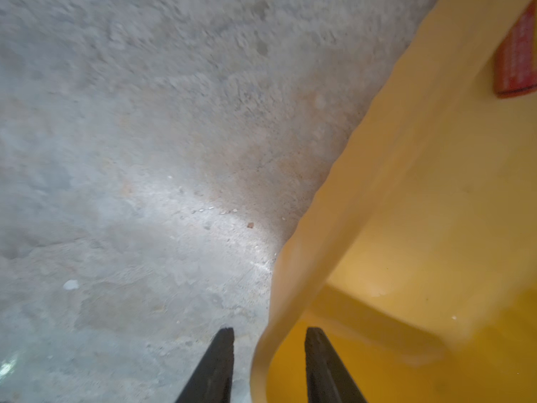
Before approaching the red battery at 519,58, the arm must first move 103 mm right and 93 mm up.
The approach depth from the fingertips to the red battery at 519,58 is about 53 mm.
